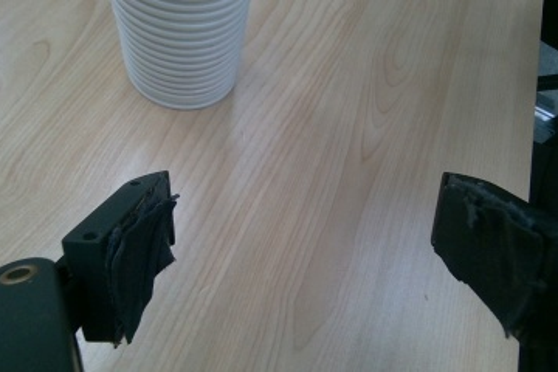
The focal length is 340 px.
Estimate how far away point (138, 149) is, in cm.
19.9
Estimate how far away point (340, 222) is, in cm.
20.7
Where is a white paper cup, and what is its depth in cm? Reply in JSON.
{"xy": [182, 34], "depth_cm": 16.4}
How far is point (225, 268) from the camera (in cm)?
18.2
